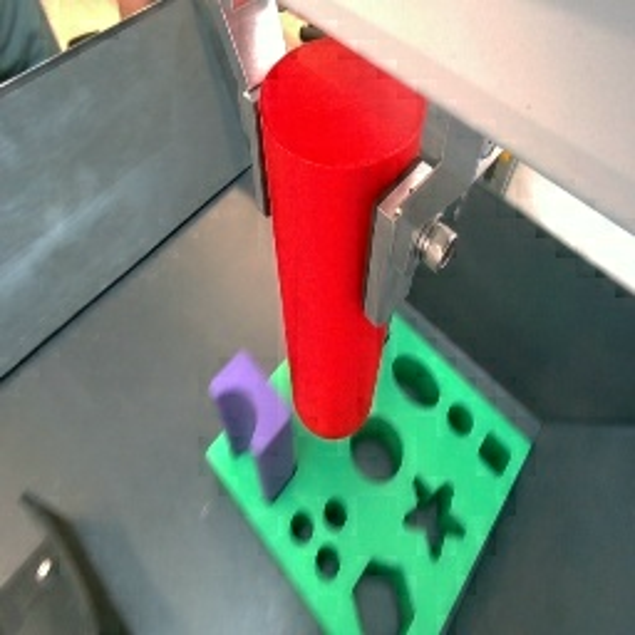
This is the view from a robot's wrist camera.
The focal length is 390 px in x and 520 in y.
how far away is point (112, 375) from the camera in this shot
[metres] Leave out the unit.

0.467

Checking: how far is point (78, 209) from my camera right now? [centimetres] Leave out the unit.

50.0

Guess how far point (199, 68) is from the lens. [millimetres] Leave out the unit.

585

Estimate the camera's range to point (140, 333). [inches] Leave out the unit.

19.4

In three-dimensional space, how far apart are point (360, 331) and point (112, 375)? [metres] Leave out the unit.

0.403

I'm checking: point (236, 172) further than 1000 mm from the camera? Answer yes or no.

no

